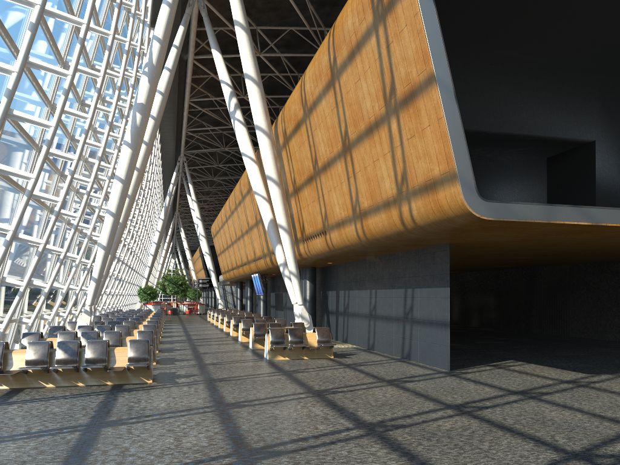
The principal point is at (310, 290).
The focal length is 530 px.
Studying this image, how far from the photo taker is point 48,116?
13200 millimetres

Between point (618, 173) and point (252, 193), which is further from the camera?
point (252, 193)

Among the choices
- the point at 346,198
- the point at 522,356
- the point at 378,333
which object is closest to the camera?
the point at 346,198

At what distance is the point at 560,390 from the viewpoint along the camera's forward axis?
10.0 metres

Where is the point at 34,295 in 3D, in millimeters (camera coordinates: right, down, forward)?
(-8671, 148, 16783)

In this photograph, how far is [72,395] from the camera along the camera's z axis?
9.51m

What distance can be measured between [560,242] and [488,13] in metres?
5.57

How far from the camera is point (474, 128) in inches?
607

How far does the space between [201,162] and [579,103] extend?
48411 millimetres

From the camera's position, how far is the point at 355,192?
42.7 ft

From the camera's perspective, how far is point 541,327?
25204 mm

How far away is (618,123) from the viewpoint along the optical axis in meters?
16.7

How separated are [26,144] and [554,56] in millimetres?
14093

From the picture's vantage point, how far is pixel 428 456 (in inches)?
232

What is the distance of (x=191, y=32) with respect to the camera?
25927 mm

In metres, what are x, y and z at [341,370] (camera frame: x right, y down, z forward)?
(0.76, 1.91, 12.79)

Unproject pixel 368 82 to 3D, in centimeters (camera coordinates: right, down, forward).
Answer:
(119, -423, 1088)

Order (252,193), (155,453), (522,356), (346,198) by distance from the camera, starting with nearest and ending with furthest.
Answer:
(155,453) → (346,198) → (522,356) → (252,193)

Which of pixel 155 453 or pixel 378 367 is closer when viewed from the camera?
pixel 155 453

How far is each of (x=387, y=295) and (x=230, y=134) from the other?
3978cm

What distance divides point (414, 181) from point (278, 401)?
15.7ft

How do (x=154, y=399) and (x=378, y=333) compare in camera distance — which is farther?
(x=378, y=333)

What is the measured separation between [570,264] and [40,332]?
20890mm
